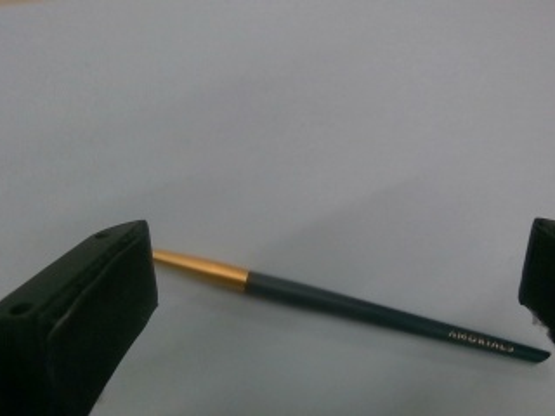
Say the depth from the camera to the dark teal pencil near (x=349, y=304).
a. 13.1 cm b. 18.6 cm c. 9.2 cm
a
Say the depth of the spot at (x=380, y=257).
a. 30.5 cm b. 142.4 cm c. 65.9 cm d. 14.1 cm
d
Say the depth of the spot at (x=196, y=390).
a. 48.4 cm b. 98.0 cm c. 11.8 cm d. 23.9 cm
c
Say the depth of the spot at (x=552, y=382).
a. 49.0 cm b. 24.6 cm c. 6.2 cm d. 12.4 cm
d
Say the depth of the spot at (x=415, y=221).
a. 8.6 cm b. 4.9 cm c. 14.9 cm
c
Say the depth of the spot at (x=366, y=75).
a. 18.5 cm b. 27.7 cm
a
